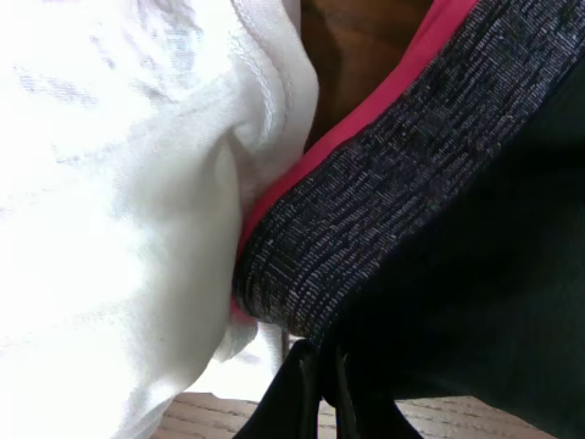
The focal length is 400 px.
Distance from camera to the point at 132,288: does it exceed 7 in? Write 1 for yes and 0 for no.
0

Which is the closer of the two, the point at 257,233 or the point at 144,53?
The point at 144,53, by the look of it.

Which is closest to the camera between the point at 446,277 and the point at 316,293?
The point at 316,293, it seems.

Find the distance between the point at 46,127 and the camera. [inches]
Somewhere near 3.8 in.

